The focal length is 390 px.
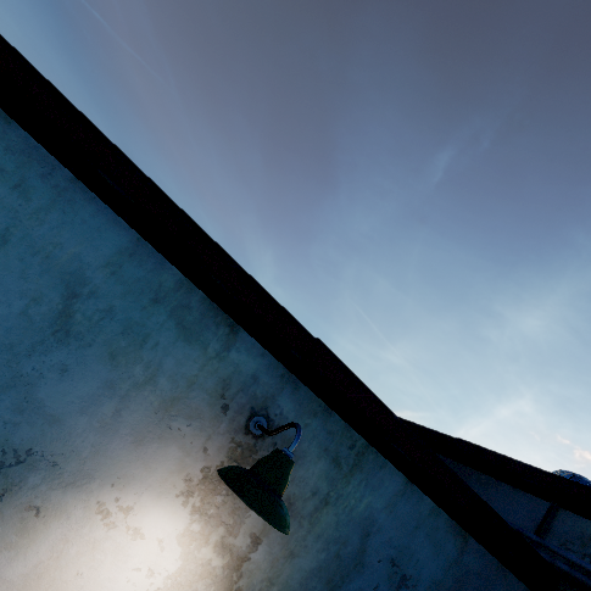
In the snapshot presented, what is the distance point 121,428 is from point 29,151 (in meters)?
1.57

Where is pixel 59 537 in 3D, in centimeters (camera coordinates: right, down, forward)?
(-128, 132, 191)

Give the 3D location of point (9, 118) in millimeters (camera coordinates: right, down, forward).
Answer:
(-1488, -909, 1951)

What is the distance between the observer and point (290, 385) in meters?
2.52

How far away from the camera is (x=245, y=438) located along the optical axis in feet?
7.80

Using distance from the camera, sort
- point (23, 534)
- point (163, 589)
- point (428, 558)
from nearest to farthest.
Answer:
point (23, 534) < point (163, 589) < point (428, 558)

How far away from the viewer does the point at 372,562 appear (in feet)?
8.90

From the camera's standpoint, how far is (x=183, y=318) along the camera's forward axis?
226cm

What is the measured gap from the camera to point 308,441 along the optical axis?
2.56 metres

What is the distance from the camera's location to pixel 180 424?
7.28ft

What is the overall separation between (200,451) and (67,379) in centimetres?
87

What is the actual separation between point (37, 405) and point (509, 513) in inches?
174

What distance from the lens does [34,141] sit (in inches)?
78.5

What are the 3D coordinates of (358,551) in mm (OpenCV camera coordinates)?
(436, 1805, 2671)

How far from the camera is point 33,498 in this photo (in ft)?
6.15

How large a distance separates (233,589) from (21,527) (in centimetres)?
130

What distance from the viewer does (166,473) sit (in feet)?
7.11

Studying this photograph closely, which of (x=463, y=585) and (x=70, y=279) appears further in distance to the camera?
(x=463, y=585)

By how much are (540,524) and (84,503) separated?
13.0ft

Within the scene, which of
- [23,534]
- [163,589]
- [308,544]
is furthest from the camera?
[308,544]

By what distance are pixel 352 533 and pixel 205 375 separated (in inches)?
60.9

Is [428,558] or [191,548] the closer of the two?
[191,548]

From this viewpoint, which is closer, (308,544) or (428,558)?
(308,544)
